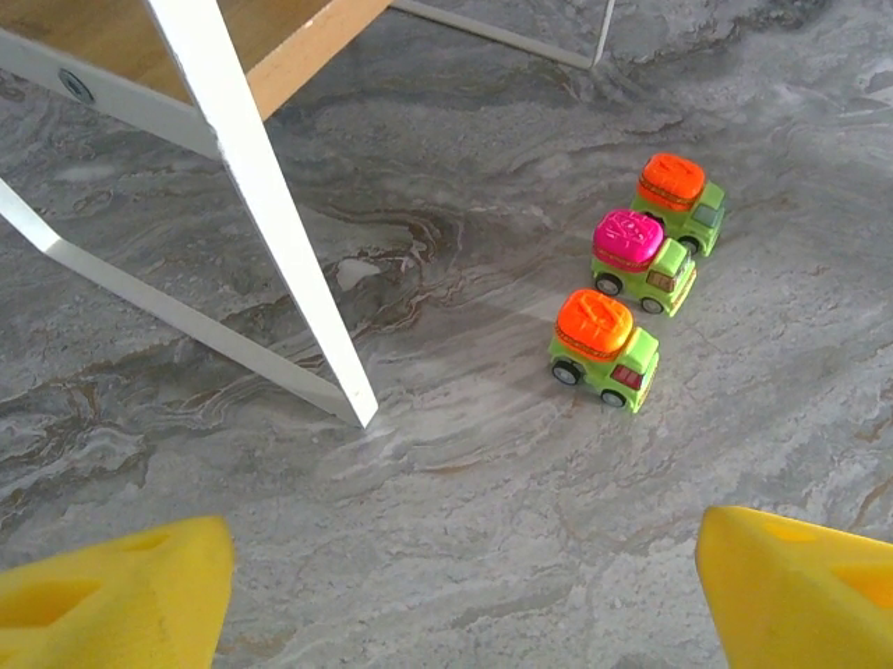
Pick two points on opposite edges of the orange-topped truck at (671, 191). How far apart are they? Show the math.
True span ≈ 4.8 cm
Edges: (643, 170), (719, 228)
Span in pixels = √((719 - 643)² + (228 - 170)²) = 96 px
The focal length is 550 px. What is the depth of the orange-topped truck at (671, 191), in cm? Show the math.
Depth = focal length · true span / span in pixels = 550 · 4.8 / 96 = 27.5 cm
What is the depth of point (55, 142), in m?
0.330
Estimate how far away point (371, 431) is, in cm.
23.8
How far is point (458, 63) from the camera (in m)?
0.367
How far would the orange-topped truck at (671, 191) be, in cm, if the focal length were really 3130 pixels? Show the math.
Depth = focal length · true span / span in pixels = 3130 · 4.8 / 96 = 156.5 cm
